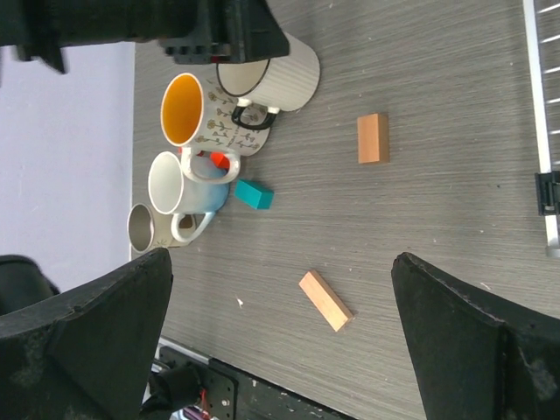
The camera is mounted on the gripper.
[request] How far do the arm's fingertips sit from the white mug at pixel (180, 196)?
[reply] around 38.7 cm
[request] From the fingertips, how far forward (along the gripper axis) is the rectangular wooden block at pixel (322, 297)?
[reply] around 13.1 cm
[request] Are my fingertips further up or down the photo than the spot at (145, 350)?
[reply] up
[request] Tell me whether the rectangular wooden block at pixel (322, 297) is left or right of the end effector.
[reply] right
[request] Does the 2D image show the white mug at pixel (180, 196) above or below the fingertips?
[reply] above
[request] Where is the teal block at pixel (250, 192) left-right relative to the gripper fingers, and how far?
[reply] 4.7 cm left
